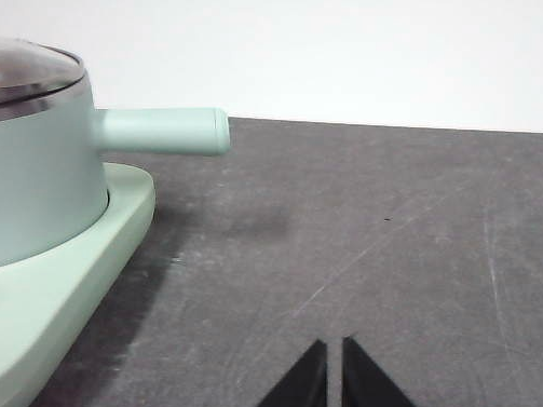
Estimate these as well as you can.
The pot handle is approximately 0.03 m in width.
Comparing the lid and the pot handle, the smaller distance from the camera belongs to the lid.
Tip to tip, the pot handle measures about 0.08 m.
